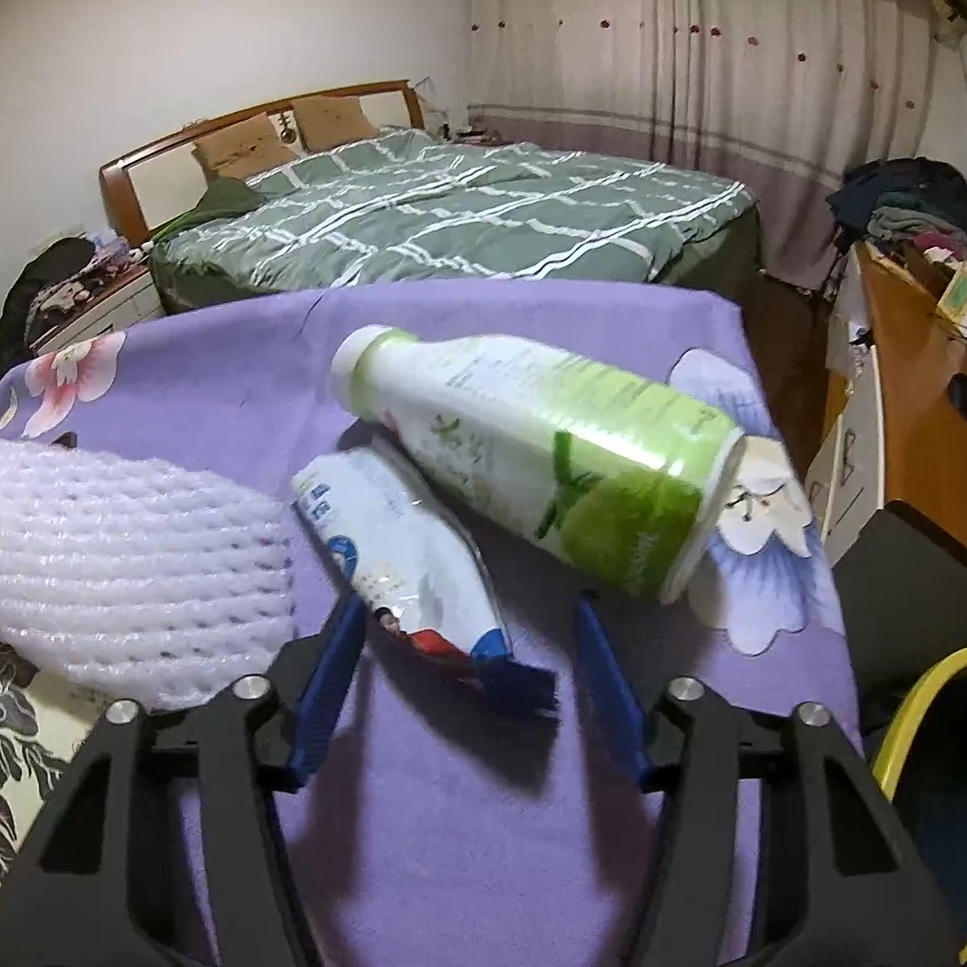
| the wrapper at pixel [398, 566] aperture needed | 3.2 centimeters |
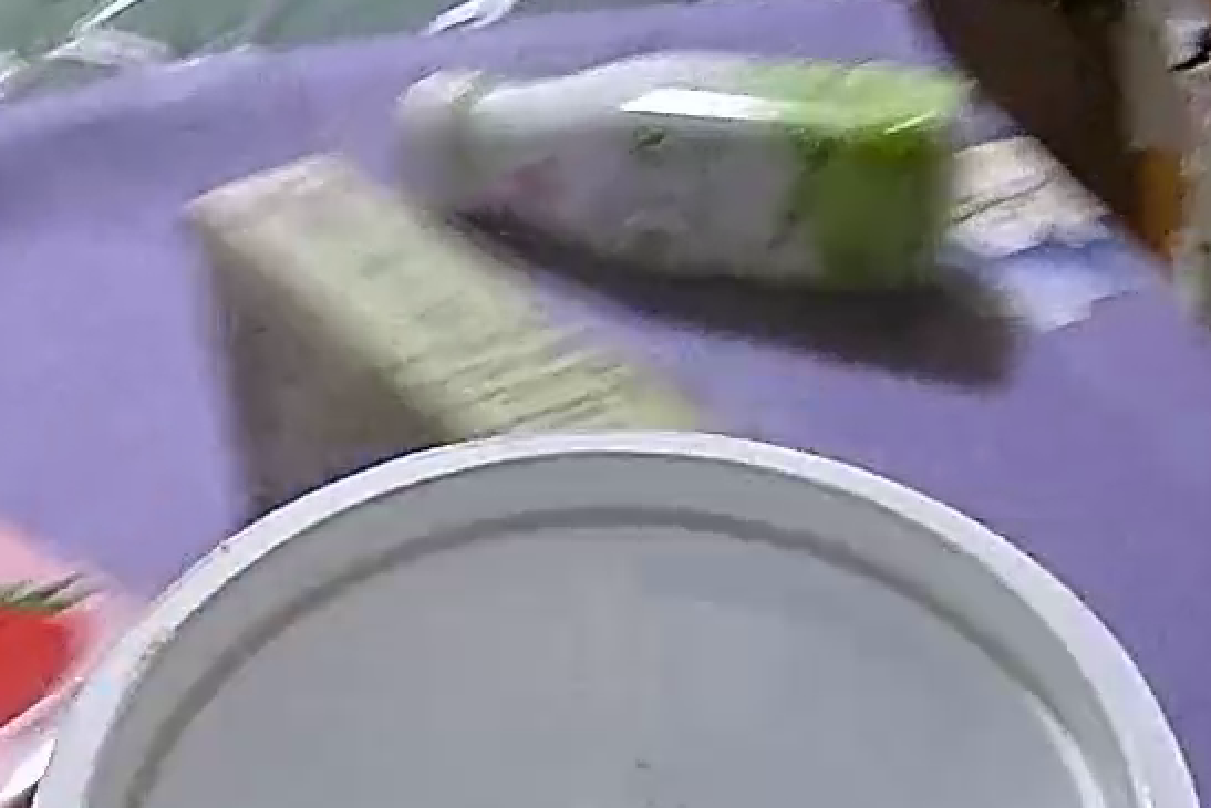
| the white-and-green bottle at pixel [698, 164] aperture needed | 5.8 centimeters |
